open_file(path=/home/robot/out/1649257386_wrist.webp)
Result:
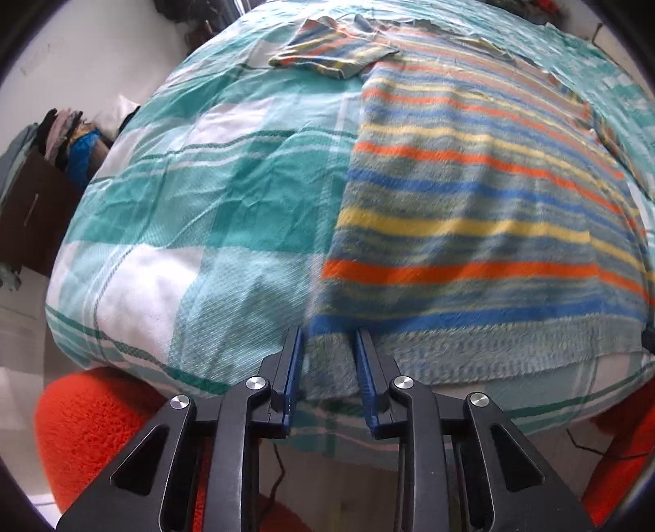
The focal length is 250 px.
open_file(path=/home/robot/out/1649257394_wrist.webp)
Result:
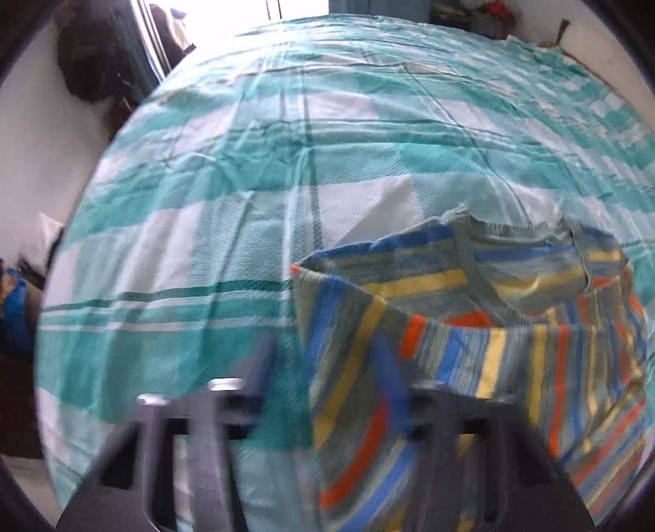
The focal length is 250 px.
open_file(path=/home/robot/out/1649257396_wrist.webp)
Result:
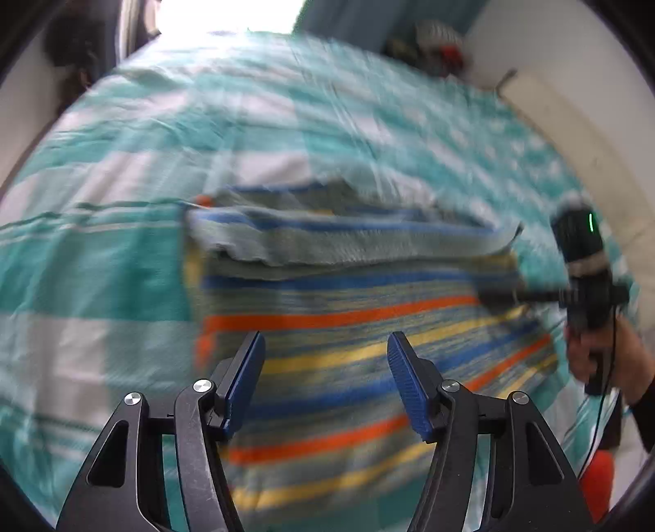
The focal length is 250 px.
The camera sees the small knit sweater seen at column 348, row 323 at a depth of 16.4 centimeters.
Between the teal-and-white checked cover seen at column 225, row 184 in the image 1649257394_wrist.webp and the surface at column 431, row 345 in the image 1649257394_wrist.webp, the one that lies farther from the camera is the teal-and-white checked cover seen at column 225, row 184 in the image 1649257394_wrist.webp.
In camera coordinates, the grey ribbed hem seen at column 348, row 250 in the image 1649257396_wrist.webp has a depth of 19.6 centimeters.
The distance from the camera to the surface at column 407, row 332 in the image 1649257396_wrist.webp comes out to 17.5 centimeters.
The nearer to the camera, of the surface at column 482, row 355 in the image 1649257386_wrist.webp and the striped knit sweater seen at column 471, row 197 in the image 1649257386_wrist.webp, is the surface at column 482, row 355 in the image 1649257386_wrist.webp.
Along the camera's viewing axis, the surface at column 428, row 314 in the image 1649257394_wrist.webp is 13.4 centimeters out.
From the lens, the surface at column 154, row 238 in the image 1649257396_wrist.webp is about 14.6 centimeters away.
